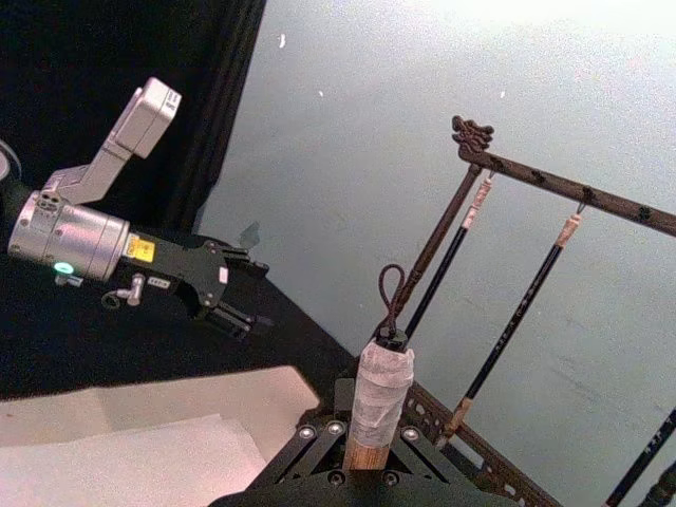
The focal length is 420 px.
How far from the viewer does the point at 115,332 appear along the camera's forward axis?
48.2cm

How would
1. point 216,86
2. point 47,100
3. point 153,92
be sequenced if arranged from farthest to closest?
point 216,86 → point 47,100 → point 153,92

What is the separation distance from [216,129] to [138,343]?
62.2cm

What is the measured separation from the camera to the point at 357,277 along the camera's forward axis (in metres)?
0.69

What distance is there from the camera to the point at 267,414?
0.45 metres

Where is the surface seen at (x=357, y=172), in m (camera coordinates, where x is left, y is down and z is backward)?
(-0.037, -0.139, -0.715)

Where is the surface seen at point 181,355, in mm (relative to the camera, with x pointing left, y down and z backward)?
(183, 120, -490)

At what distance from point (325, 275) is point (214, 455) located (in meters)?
0.41

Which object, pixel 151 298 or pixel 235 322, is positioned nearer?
pixel 235 322

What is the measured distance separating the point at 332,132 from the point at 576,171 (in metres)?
0.42

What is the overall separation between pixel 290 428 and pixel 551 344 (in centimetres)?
31.7

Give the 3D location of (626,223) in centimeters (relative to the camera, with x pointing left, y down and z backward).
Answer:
(-31.8, -3.3, -45.0)

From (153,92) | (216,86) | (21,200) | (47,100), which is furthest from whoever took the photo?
(216,86)

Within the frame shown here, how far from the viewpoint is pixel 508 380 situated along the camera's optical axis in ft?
1.69

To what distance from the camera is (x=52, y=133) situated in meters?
0.80

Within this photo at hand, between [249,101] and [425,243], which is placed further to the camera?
[249,101]

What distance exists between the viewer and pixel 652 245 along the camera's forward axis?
0.43 meters

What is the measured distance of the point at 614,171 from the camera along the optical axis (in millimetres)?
462

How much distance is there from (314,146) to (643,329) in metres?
0.58

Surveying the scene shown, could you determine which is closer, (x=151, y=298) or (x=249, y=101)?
(x=151, y=298)

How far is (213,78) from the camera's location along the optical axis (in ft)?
3.04

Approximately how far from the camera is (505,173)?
38.4 cm

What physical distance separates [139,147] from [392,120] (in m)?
0.47
